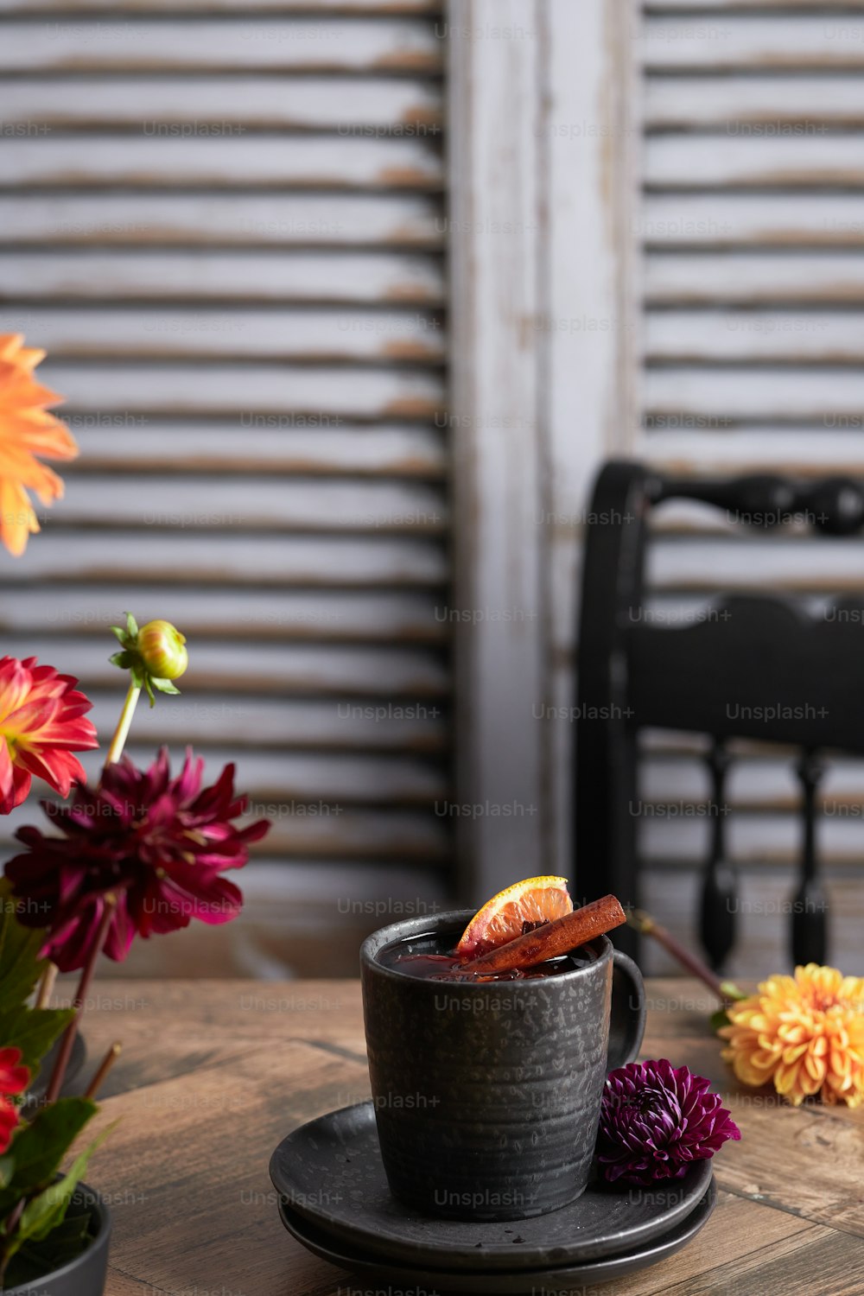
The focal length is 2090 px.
- camera range to the cinnamon stick: 71.7cm
- pixel column 5, row 720 z distance from camera: 64.0cm
- the dark ceramic saucer near column 414, row 1238 distance from lens: 69.3cm
- the dark ceramic mug near column 492, row 1076 distance from the dark ceramic saucer near column 414, row 1238: 6.0cm
- lens-to-dark ceramic mug distance: 69.2cm
- depth reading for the mug rim: 76.0cm
